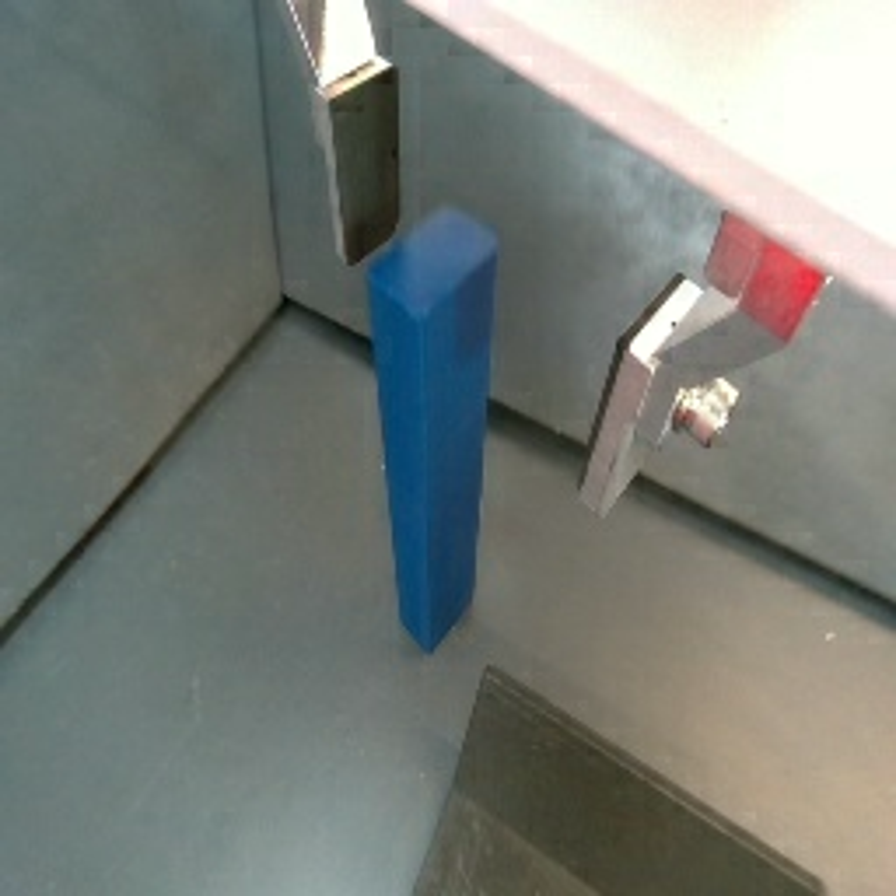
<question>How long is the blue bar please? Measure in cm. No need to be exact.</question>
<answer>15cm</answer>
